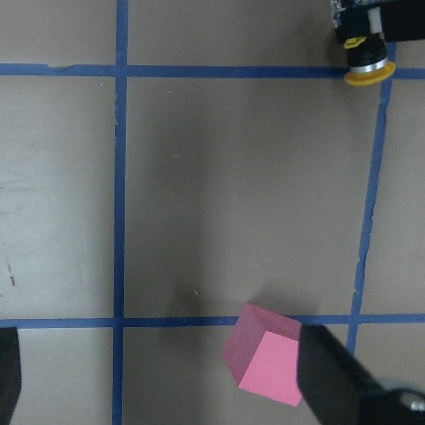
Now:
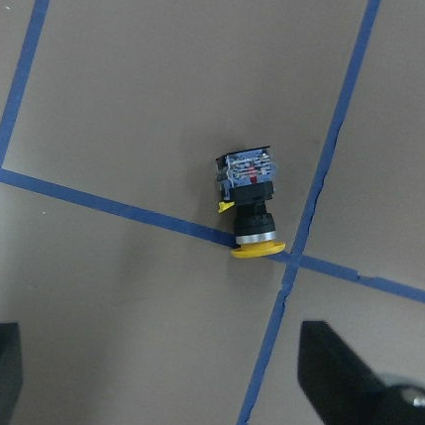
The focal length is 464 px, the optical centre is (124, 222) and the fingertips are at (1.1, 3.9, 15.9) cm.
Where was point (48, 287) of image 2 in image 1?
[187, 153]
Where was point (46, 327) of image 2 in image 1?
[193, 184]
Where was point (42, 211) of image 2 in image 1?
[169, 92]
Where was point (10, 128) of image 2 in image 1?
[125, 28]
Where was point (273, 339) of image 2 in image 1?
[382, 145]
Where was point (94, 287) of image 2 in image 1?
[225, 143]
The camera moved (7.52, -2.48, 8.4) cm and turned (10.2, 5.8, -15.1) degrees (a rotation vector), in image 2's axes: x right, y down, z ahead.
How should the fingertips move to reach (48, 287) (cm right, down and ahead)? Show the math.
In image 1: (187, 153)
Lens distortion: small
Corrected for the turn = (187, 153) rotated by (-10.2, -5.8, 15.1) degrees = (144, 248)
Parallax in x = 144 - 48 = 96 px
Pixels from centre = 144 - 124 = 20 px
Depth = (focal length · move right - pixels from centre · move ahead) / parallax = (464 · 7.52 - 20 · 8.4) / 96 = (3489.28 - 168) / 96 = 3321.28 / 96 = 34.6 cm
Right of the camera = (x - centre x) · depth / focal length = (48 - 124) · 34.6 / 464 = -5.7 cm
Down from the camera = (y - centre y) · depth / focal length = (287 - 222) · 34.6 / 464 = 4.8 cm
Offset = (right, down, depth) - fingertips = (-5.7, 4.8, 34.6) - (1.1, 3.9, 15.9) = (-6.8, 0.9, 18.7) cm
If I closed now, would that point be between the fingertips? no
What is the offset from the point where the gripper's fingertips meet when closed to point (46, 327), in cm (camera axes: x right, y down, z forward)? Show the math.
In image 1: (193, 184)
Lens distortion: small
Corrected for the turn = (193, 184) rotated by (-10.2, -5.8, 15.1) degrees = (143, 279)
Parallax in x = 143 - 46 = 97 px
Pixels from centre = 143 - 124 = 19 px
Depth = (focal length · move right - pixels from centre · move ahead) / parallax = (464 · 7.52 - 19 · 8.4) / 97 = (3489.28 - 159.6) / 97 = 3329.68 / 97 = 34.3 cm
Right of the camera = (x - centre x) · depth / focal length = (46 - 124) · 34.3 / 464 = -5.8 cm
Down from the camera = (y - centre y) · depth / focal length = (327 - 222) · 34.3 / 464 = 7.8 cm
Offset = (right, down, depth) - fingertips = (-5.8, 7.8, 34.3) - (1.1, 3.9, 15.9) = (-6.9, 3.9, 18.4) cm
If I closed now, would that point be between the fingertips? no
